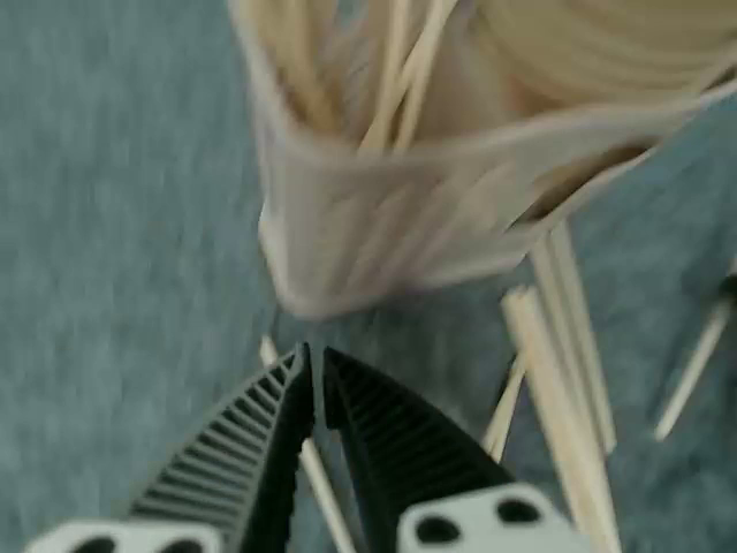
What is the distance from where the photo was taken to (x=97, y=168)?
0.306 metres

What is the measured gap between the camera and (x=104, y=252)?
281mm

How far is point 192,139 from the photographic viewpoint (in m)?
0.320

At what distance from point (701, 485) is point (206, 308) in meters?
0.262

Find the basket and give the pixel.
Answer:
[380, 230]

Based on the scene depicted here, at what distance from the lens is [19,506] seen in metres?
0.226

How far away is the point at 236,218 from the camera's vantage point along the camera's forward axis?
295mm

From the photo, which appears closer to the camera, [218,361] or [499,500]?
[499,500]

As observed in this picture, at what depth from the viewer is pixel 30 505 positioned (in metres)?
0.227

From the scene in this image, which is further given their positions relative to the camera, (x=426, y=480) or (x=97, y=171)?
(x=97, y=171)

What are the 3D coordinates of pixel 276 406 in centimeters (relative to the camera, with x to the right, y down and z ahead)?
(-1.8, 2.5, 10.5)

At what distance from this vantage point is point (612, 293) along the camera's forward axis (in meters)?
0.289

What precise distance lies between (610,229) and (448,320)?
0.115 metres

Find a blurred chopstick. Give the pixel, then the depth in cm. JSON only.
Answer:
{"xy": [326, 498], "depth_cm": 23.8}

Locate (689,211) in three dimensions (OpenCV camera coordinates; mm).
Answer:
(195, -43, 315)

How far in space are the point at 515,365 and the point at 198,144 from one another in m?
0.226

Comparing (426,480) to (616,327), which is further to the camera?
(616,327)

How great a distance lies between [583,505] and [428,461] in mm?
199

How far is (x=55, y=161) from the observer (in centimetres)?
30.6
